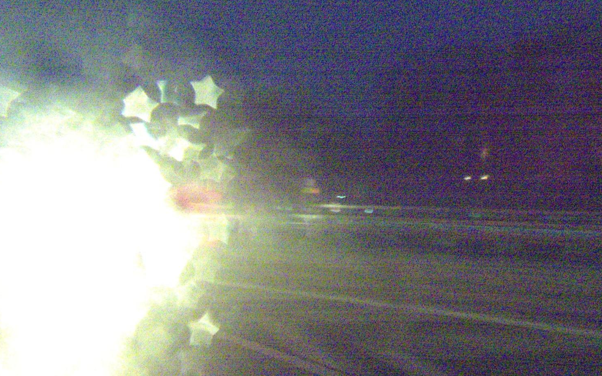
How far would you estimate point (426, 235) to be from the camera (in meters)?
13.8

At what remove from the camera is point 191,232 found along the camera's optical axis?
19809 mm

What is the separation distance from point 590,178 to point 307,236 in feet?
88.1

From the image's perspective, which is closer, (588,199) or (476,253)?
(476,253)

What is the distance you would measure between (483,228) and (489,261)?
2.26 m

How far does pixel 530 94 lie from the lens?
38408 millimetres

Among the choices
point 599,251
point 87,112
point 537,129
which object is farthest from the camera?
point 87,112

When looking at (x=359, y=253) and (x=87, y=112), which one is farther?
(x=87, y=112)

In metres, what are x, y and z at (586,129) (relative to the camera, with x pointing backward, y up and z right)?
(-35.21, 5.19, 25.84)

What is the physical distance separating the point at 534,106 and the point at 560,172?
8.78m

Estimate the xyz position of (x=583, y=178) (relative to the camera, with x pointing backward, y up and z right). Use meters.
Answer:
(-31.02, 0.73, 22.48)

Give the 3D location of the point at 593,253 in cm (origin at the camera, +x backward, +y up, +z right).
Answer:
(-1155, -191, 868)

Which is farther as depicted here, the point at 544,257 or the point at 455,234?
the point at 455,234

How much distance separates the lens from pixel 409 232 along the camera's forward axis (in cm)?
1413

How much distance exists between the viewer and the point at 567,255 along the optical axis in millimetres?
11828

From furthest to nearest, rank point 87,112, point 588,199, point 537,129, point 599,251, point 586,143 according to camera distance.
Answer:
point 87,112, point 537,129, point 586,143, point 588,199, point 599,251

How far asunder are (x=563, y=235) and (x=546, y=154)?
104ft

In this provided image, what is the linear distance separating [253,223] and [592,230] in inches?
484

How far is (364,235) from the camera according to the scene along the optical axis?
1501 cm

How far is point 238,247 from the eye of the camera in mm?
13594

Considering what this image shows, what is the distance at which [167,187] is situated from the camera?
55536 millimetres

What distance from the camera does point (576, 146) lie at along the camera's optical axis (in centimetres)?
3564

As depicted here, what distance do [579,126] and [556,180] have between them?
716 centimetres
